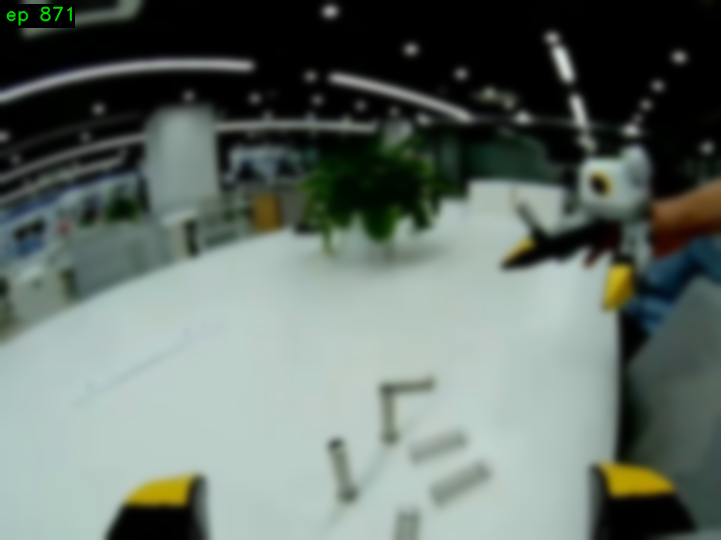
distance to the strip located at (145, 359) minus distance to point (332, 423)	13.7 cm
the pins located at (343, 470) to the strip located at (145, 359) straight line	40.3 cm
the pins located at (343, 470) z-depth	20.4 cm
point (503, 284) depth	62.7 cm
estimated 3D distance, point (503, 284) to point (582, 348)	25.8 cm
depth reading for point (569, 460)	21.6 cm
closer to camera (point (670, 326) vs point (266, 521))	point (266, 521)
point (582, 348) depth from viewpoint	38.2 cm
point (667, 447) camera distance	17.2 cm
